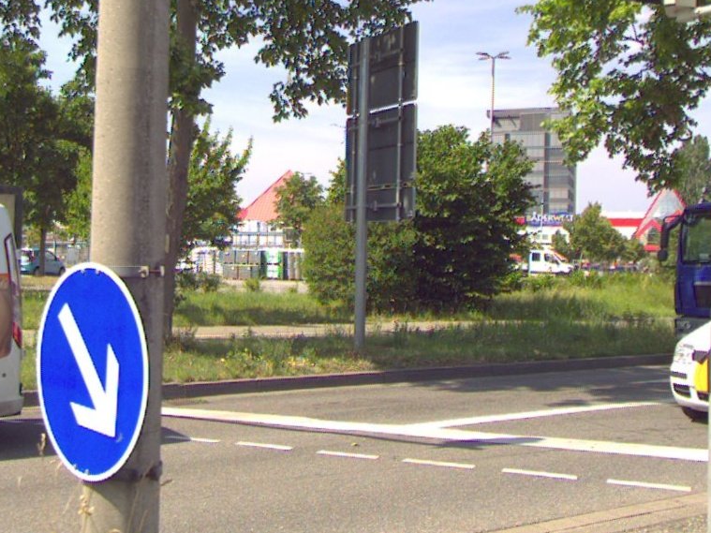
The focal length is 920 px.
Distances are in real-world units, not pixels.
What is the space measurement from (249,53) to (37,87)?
1068 centimetres

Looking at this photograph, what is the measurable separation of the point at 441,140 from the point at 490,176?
6.33 feet

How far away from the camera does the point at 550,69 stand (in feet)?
80.8

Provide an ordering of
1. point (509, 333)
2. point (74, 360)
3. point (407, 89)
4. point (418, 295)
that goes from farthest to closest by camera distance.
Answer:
1. point (418, 295)
2. point (509, 333)
3. point (407, 89)
4. point (74, 360)

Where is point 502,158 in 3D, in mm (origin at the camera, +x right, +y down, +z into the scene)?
(3904, -2836, 26101)

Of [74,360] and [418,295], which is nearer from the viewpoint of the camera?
[74,360]

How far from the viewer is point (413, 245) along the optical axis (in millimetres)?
25841

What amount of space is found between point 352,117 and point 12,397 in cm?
884

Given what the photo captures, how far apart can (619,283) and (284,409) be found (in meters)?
24.8

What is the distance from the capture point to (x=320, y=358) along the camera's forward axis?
40.4ft

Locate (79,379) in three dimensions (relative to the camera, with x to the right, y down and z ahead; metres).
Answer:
(-3.03, 1.20, 9.81)

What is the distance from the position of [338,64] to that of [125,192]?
213 inches

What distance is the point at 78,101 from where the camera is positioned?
85.6 feet

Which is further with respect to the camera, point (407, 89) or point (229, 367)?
point (407, 89)

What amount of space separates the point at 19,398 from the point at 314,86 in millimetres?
10534

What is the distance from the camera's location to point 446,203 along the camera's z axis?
2524cm

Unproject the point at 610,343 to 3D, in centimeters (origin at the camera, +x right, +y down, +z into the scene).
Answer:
(402, 118, 1578)

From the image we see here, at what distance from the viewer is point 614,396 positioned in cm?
1011

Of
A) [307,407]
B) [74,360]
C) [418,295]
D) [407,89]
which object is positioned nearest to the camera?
[307,407]

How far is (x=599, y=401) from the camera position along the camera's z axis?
9934 mm

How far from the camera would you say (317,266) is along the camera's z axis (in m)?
24.4

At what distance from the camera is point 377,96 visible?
14.9m

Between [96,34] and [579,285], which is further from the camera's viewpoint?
[579,285]
